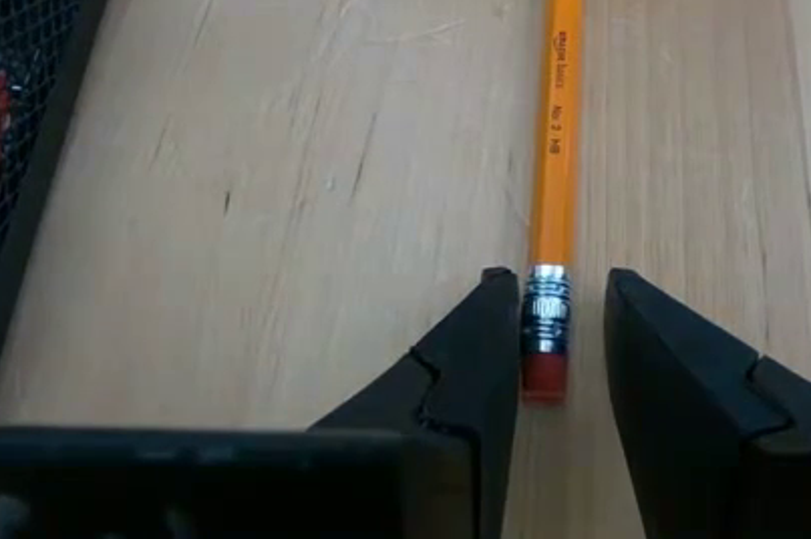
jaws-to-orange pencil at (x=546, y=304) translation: 0.1 centimetres left, then 0.7 centimetres up, then 1.2 centimetres back
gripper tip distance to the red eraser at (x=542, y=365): 1.9 centimetres
